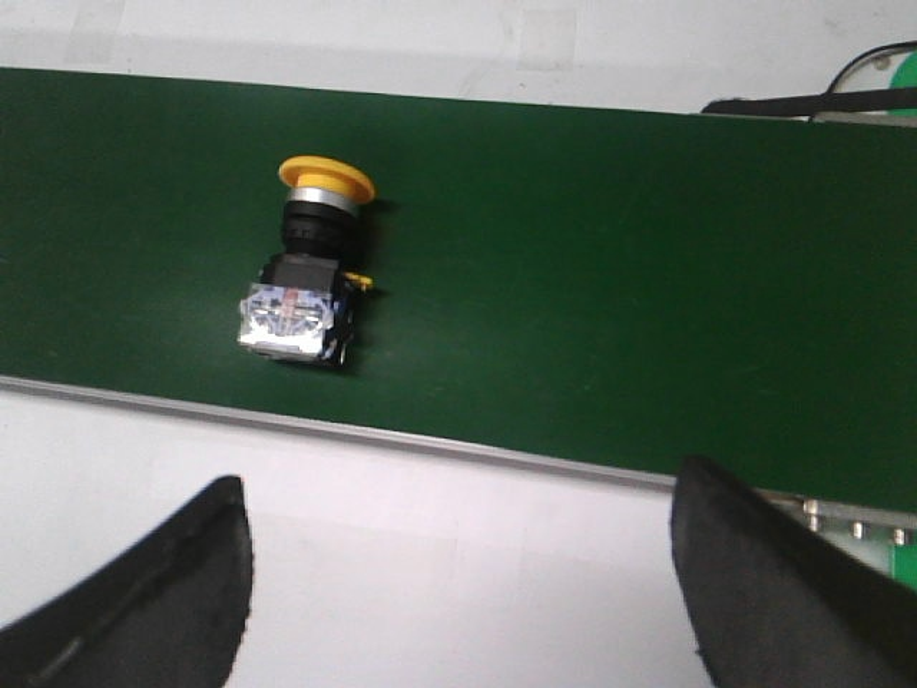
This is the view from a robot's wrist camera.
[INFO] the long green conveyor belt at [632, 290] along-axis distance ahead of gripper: 6 in
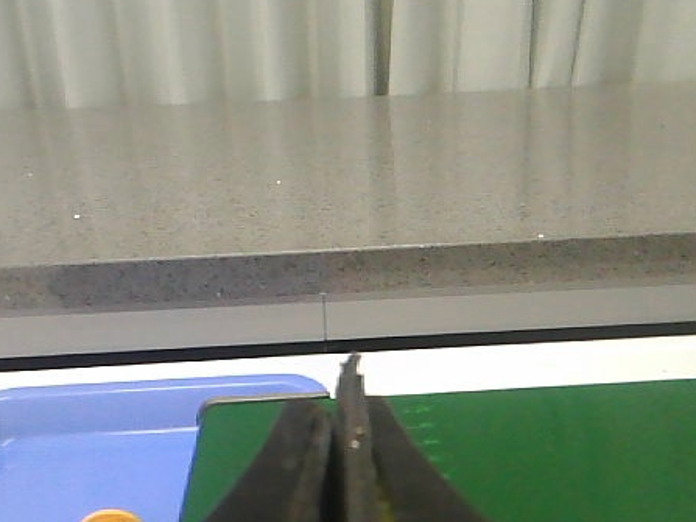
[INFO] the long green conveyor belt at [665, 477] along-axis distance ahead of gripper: 8 in
